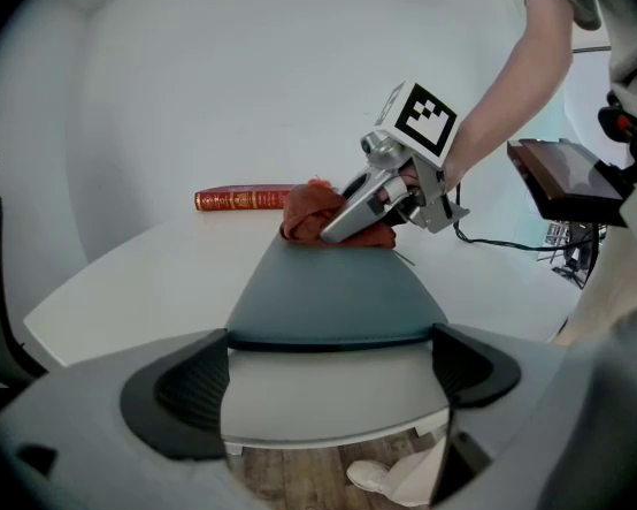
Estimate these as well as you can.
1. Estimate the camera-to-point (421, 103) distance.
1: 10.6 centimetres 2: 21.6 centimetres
1: 10.6 centimetres
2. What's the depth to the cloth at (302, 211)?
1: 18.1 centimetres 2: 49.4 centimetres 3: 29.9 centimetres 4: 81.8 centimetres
1: 18.1 centimetres
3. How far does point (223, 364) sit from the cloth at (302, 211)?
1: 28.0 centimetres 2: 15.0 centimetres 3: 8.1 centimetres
2: 15.0 centimetres
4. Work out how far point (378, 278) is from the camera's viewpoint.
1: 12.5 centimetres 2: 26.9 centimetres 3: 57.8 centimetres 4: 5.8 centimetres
1: 12.5 centimetres
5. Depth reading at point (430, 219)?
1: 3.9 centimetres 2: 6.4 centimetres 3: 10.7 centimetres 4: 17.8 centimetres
4: 17.8 centimetres
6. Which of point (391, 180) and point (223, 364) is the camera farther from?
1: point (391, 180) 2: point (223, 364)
1: point (391, 180)
